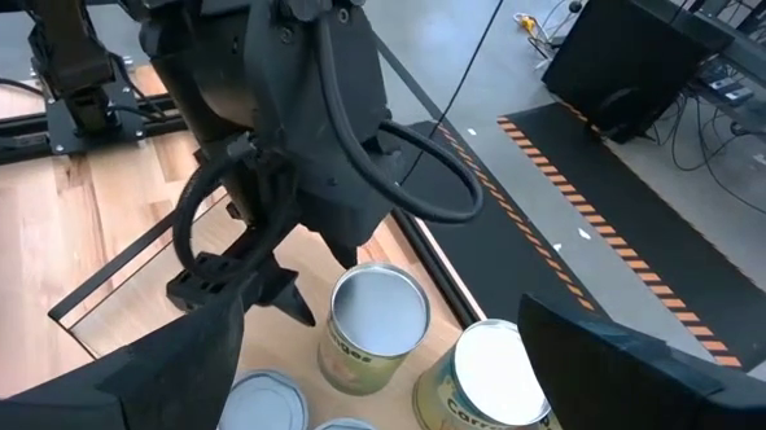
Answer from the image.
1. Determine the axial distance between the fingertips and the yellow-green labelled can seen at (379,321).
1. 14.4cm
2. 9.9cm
1
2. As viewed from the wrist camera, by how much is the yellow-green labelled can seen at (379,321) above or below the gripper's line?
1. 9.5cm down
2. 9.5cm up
1
